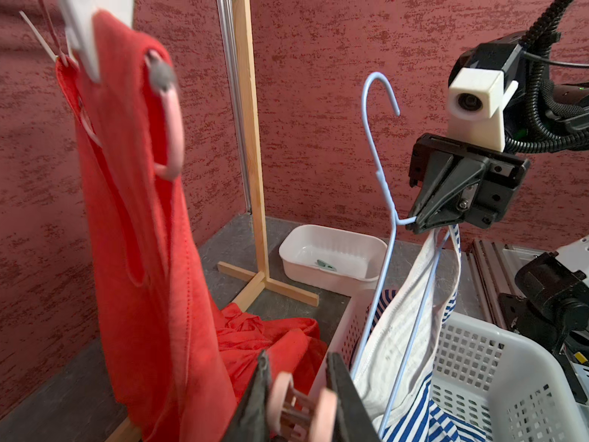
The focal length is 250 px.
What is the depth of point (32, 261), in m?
0.397
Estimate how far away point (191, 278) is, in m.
0.116
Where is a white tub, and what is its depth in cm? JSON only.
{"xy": [352, 251], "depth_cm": 67.0}
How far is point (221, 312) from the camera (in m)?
0.470
